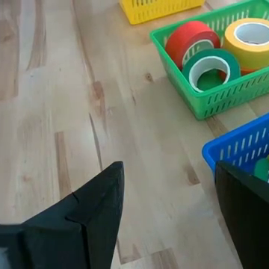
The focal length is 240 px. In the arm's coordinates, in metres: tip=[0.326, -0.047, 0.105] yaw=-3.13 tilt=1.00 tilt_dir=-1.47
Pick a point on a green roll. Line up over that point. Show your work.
Green roll: pixel (211, 71)
Where the gripper would land: (184, 237)
Offset right in the image ≈ 0.046 m
Offset up in the image ≈ 0.179 m
Image right, in the arm's axes = (cos(yaw), sin(yaw)) = (cos(-3.13), sin(-3.13)) = (-1.000, -0.012)
Image up, in the arm's axes = (-sin(yaw), cos(yaw)) = (0.012, -1.000)
Move = offset right × image right + offset up × image up = 0.046 × (-1.000, -0.012) + 0.179 × (0.012, -1.000) = (-0.044, -0.180) m
Target = tip + move = (0.326, -0.047) + (-0.044, -0.180) = (0.282, -0.227) m
Length of the move = √((-0.044)² + (-0.180)²) = 0.185 m
Lined up before moving (within 0.02 m)? 0.185 ≥ 0.02, so no
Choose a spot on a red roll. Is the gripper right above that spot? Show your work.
Red roll: pixel (190, 39)
Where the gripper would land: (184, 237)
Offset right in the image ≈ 0.024 m
Offset up in the image ≈ 0.181 m
Image right, in the arm's axes = (cos(yaw), sin(yaw)) = (cos(-3.13), sin(-3.13)) = (-1.000, -0.012)
Image up, in the arm's axes = (-sin(yaw), cos(yaw)) = (0.012, -1.000)
Move = offset right × image right + offset up × image up = 0.024 × (-1.000, -0.012) + 0.181 × (0.012, -1.000) = (-0.022, -0.181) m
Target = tip + move = (0.326, -0.047) + (-0.022, -0.181) = (0.304, -0.228) m
Length of the move = √((-0.022)² + (-0.181)²) = 0.182 m
Lined up (within 0.02 m)? 0.182 ≥ 0.02, so no
